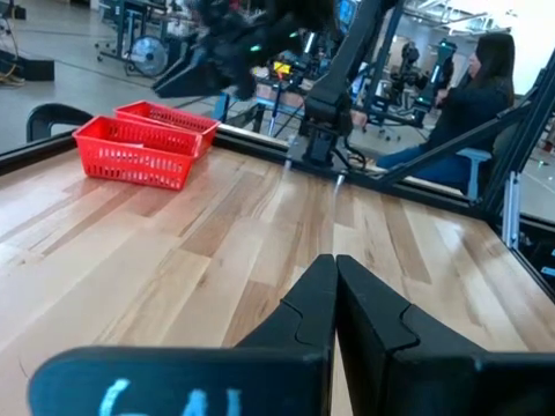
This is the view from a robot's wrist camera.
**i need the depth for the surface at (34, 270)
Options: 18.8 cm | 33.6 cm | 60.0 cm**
33.6 cm

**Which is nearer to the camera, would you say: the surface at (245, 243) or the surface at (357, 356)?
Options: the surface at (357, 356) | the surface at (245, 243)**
the surface at (357, 356)

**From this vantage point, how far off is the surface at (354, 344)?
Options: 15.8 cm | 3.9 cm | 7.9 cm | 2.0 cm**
7.9 cm

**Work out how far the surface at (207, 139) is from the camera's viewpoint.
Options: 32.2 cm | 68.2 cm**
68.2 cm

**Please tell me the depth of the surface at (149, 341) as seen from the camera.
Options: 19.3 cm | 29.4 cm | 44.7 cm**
29.4 cm

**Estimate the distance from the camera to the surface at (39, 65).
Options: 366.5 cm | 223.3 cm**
366.5 cm

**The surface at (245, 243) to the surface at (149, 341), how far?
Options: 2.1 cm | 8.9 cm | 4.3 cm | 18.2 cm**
18.2 cm

